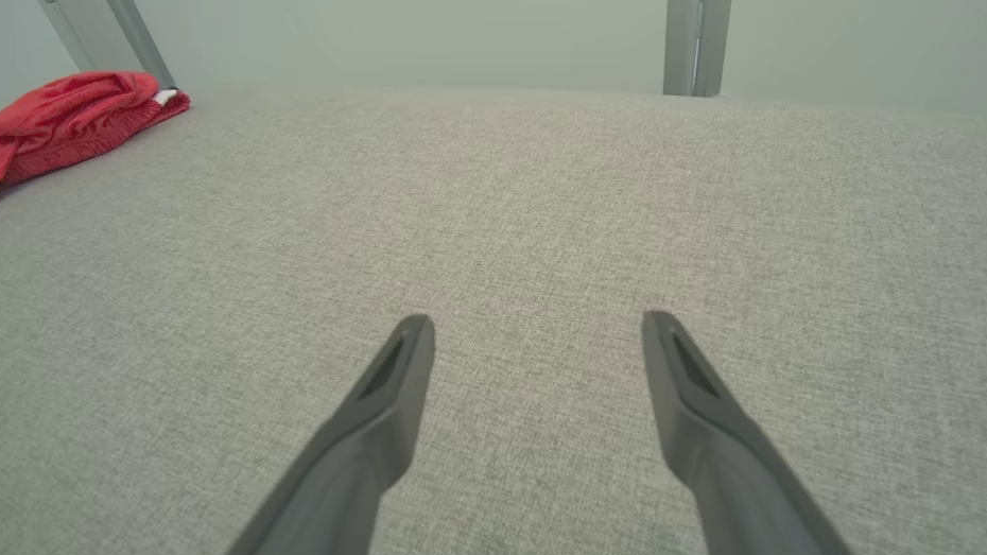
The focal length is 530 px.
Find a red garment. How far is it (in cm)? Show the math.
Location: (73, 120)
Endpoints: (22, 96), (54, 168)
Size in the image = sqrt((54 - 22)**2 + (168 - 96)**2) = 79 px
Real size ~ 5.9 cm
Distance from the camera = focal length * real size / size in the image = 530 * 5.9 / 79 = 39.6 cm
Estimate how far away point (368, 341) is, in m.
0.214
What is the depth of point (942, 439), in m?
0.154
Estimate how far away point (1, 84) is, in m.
0.808
